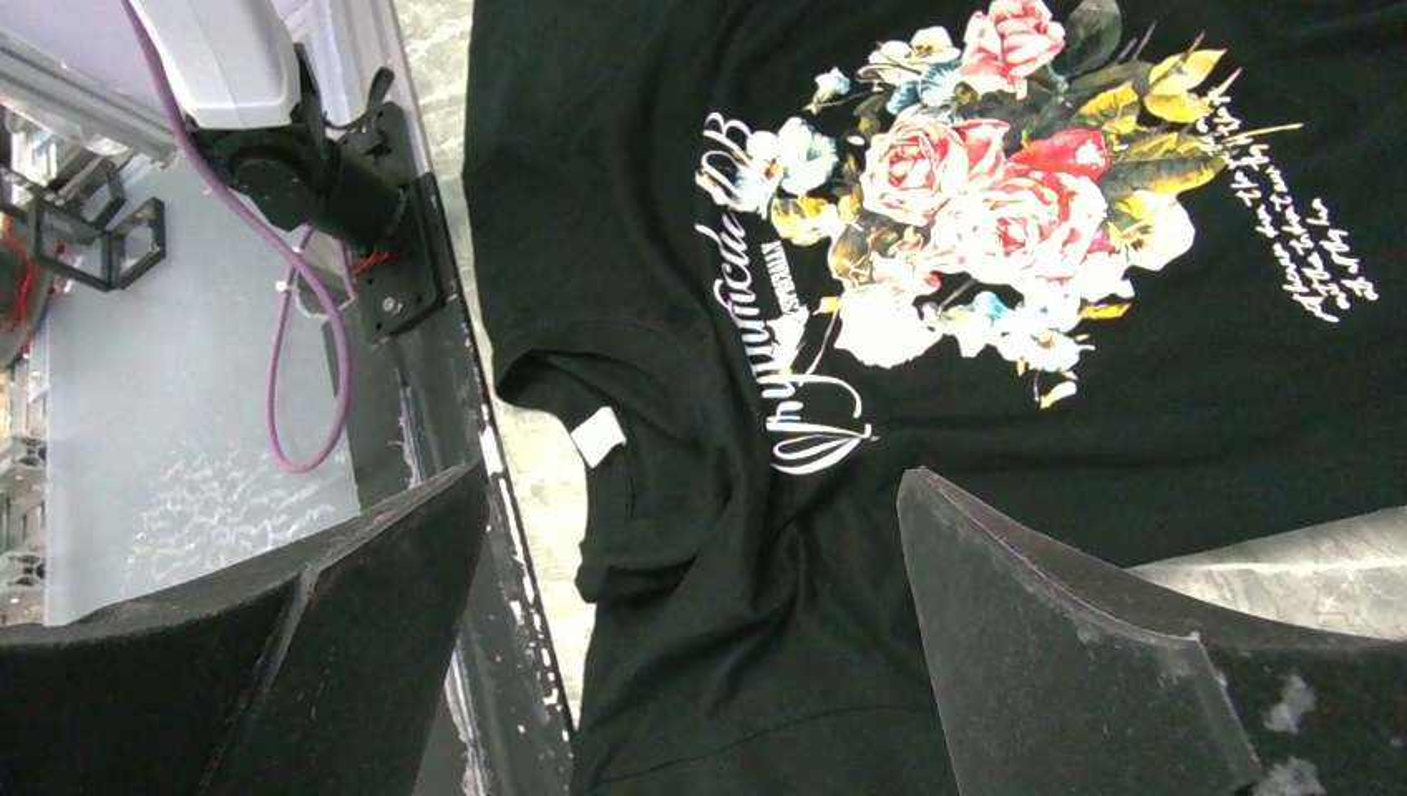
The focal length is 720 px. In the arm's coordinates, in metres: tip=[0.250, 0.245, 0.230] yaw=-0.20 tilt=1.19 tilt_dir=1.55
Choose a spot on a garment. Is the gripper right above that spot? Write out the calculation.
Garment: at (974, 239)
Going straight down, the gripper lands at: (896, 548)
Error right in the image: about 0.049 m
Error up in the image: about 0.149 m
Image right, in the arm's axes = (cos(yaw), sin(yaw)) = (cos(-0.20), sin(-0.20)) = (0.980, -0.199)
Image up, in the arm's axes = (-sin(yaw), cos(yaw)) = (0.199, 0.980)
Move = error right * image right + error up * image up = 0.049 * (0.980, -0.199) + 0.149 * (0.199, 0.980) = (0.078, 0.136) m
Goal = tip + move = (0.250, 0.245) + (0.078, 0.136) = (0.328, 0.381) m
Distance to move = sqrt(0.078^2 + 0.136^2) = 0.157 m
Lined up (within 0.02 m)? 0.157 >= 0.02, so no
